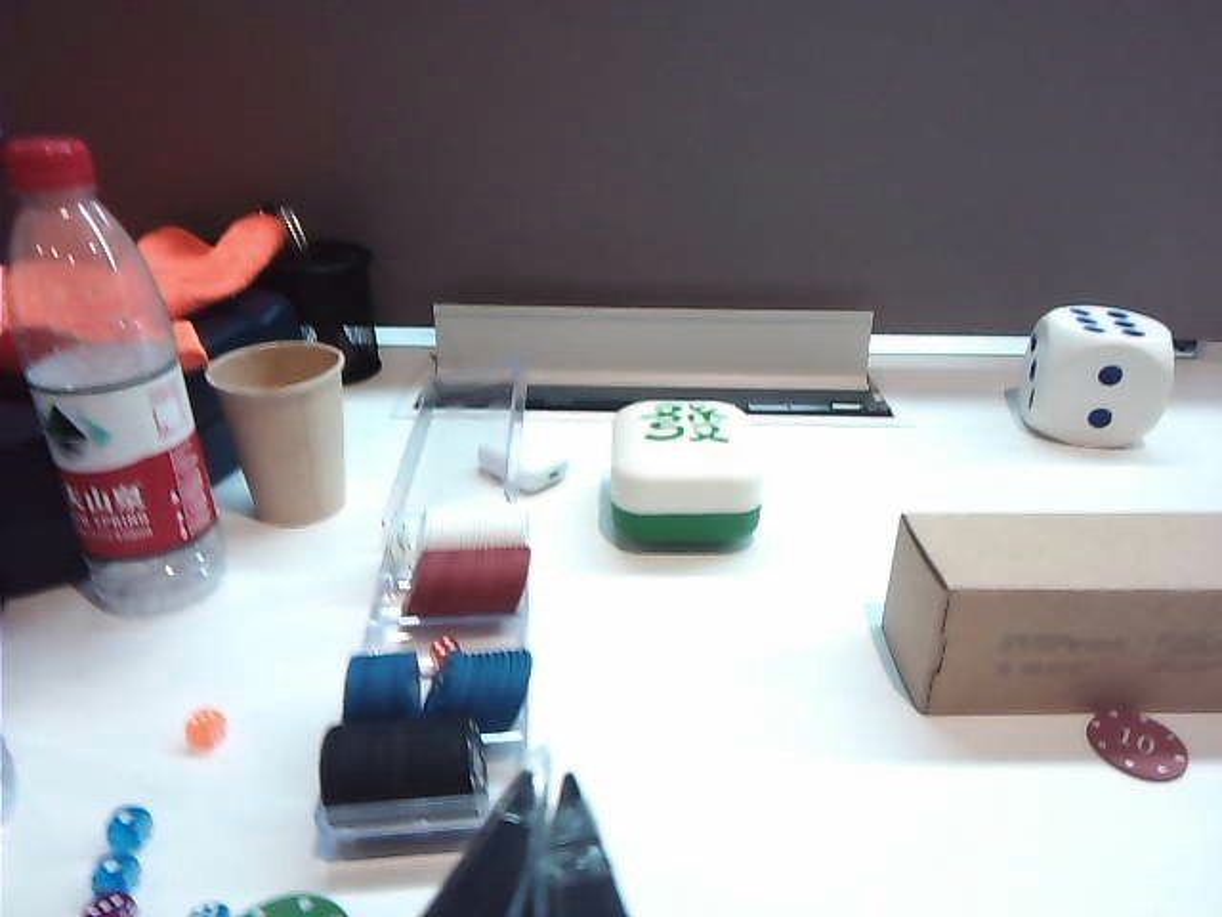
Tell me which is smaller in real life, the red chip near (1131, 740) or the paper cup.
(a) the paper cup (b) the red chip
b

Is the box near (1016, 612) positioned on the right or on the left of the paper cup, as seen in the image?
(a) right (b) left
a

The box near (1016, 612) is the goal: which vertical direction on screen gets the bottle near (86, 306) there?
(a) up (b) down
b

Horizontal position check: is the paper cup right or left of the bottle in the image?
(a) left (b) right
b

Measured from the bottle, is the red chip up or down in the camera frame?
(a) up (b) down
b

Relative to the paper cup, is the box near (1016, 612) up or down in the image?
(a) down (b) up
a

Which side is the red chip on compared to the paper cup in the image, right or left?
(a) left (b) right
b

